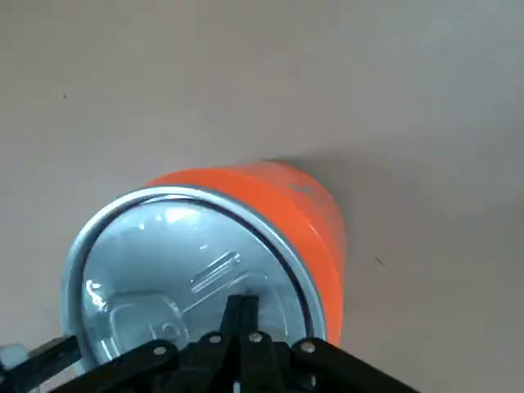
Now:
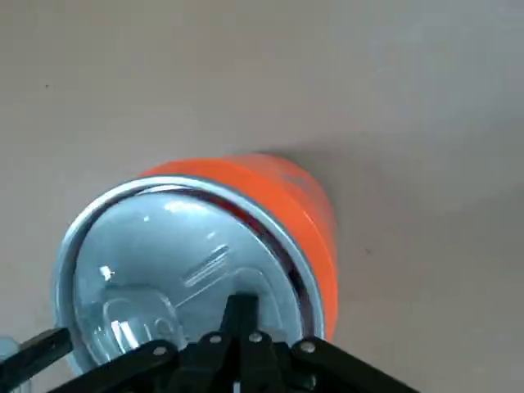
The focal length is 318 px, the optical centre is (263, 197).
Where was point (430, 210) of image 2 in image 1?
[446, 221]
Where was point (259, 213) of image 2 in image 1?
[260, 223]
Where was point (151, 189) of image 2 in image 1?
[156, 198]
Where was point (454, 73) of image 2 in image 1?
[472, 79]
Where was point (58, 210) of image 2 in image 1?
[72, 216]
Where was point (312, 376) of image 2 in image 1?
on the gripper
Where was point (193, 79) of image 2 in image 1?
[205, 86]
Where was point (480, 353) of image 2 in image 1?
[502, 373]
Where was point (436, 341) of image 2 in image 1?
[454, 358]
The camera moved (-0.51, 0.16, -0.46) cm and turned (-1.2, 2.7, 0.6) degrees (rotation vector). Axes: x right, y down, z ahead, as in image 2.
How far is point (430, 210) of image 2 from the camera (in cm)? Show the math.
Match in image 1: (446, 221)
Lens distortion: small
Corrected for the turn = (446, 221) rotated by (1.2, -2.7, -0.6) degrees = (427, 212)
Parallax in x = 427 - 430 = -3 px, too small to triangulate
Depth ~ 33.7 cm
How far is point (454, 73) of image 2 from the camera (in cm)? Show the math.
Match in image 1: (472, 79)
Lens distortion: small
Corrected for the turn = (472, 79) rotated by (1.2, -2.7, -0.6) degrees = (451, 73)
Parallax in x = 451 - 454 = -3 px, too small to triangulate
Depth ~ 31.3 cm
